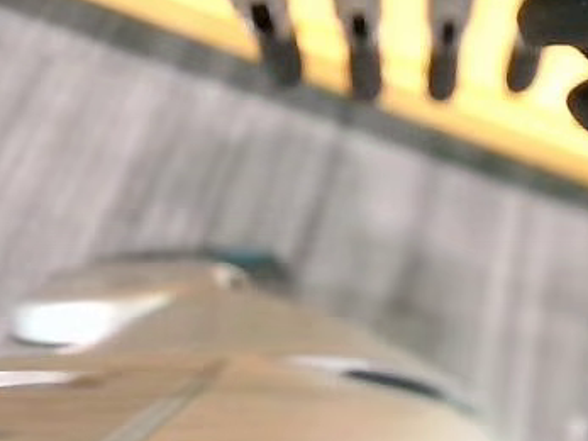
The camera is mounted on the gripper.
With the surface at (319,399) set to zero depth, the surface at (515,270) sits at 34 centimeters.
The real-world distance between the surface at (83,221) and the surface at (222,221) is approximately 12 centimeters.
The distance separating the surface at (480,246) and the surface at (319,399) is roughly 40 centimeters.
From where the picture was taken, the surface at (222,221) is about 52 centimeters away.
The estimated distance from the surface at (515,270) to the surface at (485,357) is 10 centimeters.
